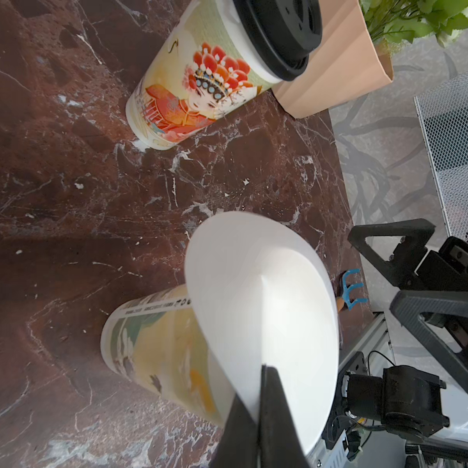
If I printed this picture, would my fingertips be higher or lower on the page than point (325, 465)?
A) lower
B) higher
B
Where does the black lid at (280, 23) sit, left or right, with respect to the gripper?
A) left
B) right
B
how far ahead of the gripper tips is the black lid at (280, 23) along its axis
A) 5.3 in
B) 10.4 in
A
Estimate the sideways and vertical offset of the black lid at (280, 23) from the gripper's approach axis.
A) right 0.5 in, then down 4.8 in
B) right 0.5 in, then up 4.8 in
B
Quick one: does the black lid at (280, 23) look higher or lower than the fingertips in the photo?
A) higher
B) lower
A
